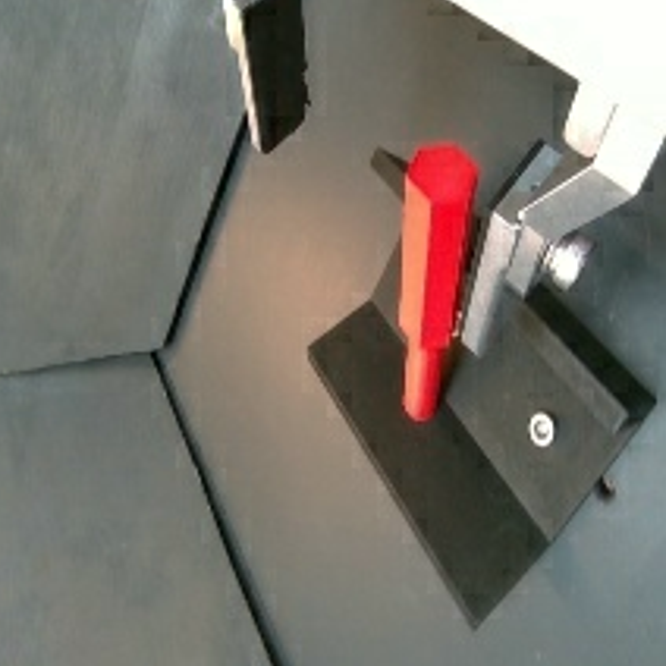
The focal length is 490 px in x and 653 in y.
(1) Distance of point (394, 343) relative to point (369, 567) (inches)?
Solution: ~3.6 in
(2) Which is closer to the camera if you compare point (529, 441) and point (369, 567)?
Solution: Point (529, 441), it seems.
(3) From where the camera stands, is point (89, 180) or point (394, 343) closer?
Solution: Point (394, 343) is nearer the lens.
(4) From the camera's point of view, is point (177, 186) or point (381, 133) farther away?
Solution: Point (177, 186) is further.
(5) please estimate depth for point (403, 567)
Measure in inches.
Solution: 9.8 in or so.
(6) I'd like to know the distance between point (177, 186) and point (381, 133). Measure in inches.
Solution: The distance is about 6.5 in.
